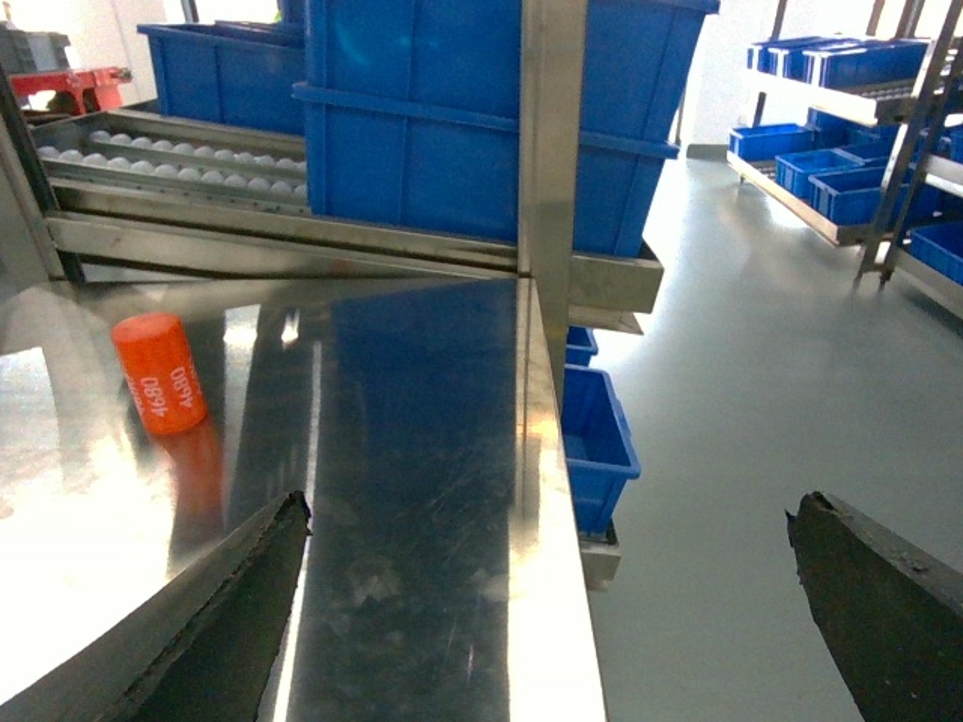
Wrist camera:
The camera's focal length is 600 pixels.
How long is the capacitor at pixel (x=158, y=375) physically?
Options: 20.1cm | 9.6cm | 42.3cm | 4.5cm
9.6cm
distance from camera to the capacitor at pixel (x=158, y=375)?
Options: 43.8cm | 71.7cm
43.8cm
